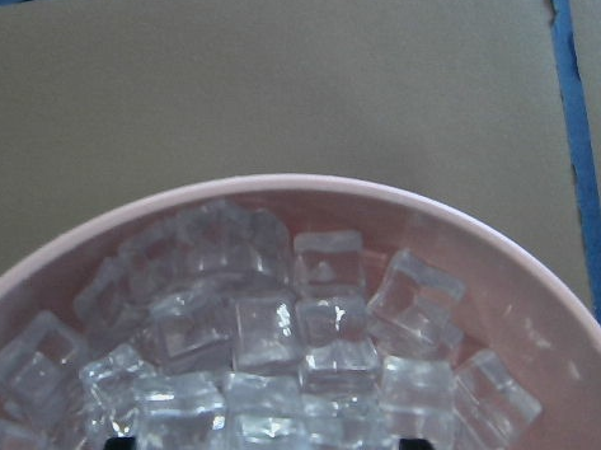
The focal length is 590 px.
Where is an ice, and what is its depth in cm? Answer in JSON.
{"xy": [496, 408], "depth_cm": 18.5}
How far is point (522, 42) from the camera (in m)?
0.24
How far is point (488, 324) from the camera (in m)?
0.18
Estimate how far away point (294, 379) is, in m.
0.18
